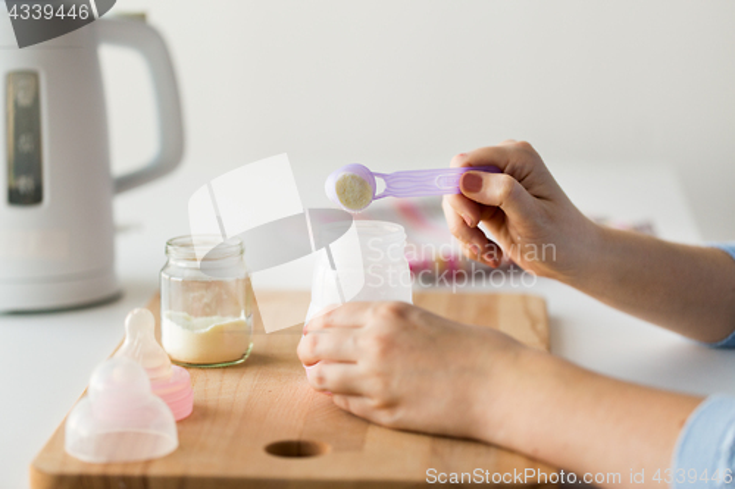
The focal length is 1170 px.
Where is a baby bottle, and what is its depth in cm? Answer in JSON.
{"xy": [372, 269], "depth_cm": 75.9}
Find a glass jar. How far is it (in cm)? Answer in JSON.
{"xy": [206, 303], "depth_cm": 79.9}
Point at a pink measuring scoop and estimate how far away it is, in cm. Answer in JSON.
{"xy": [404, 181], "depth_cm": 80.3}
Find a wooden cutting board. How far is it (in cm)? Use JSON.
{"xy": [300, 420], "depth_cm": 70.4}
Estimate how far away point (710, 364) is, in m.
0.850
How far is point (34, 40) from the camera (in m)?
0.901
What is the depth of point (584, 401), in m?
0.651
